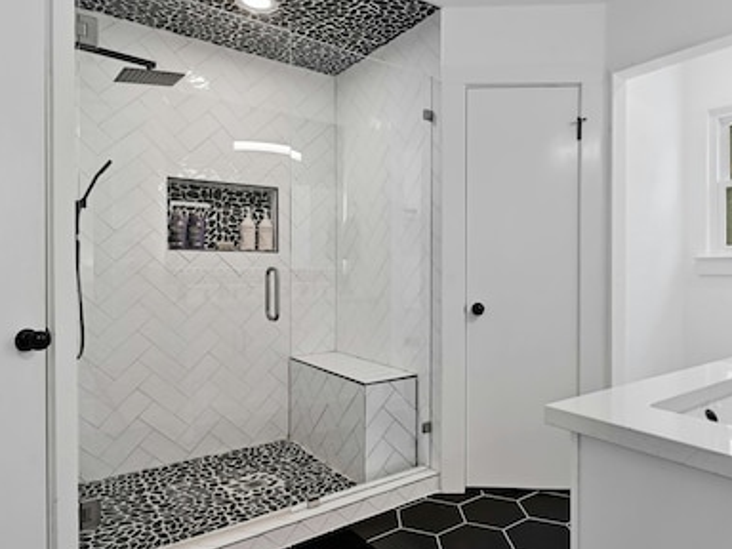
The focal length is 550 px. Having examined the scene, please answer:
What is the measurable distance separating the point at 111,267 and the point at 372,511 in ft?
5.79

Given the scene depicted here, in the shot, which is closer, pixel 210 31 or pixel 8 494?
pixel 8 494

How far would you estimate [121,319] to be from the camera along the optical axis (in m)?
2.97

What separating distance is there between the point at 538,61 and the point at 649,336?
1658 millimetres

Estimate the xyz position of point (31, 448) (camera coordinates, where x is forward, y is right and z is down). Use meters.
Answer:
(1.68, -0.92, 0.49)

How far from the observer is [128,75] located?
9.28 feet

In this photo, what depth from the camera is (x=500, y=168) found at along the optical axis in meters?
2.73

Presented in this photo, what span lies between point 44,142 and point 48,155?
0.12 ft

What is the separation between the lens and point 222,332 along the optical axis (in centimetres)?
324

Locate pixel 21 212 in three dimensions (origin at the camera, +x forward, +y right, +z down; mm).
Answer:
(1662, -938, -172)

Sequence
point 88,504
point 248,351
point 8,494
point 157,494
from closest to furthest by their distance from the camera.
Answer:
point 8,494 → point 88,504 → point 157,494 → point 248,351

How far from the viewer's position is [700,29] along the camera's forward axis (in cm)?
223

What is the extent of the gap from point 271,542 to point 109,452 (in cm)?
115

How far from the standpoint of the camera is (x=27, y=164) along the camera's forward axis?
5.46ft

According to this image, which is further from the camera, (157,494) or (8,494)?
(157,494)

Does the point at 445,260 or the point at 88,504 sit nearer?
the point at 88,504

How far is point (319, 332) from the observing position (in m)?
3.37

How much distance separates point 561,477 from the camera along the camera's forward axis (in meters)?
2.66

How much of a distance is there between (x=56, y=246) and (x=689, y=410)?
172 centimetres

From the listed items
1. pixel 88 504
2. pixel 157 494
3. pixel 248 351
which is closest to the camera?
pixel 88 504

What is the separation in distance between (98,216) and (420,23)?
1938 millimetres

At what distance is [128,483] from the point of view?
2.89 metres

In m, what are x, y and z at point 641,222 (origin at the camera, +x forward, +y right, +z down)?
(3.01, 1.59, -0.30)
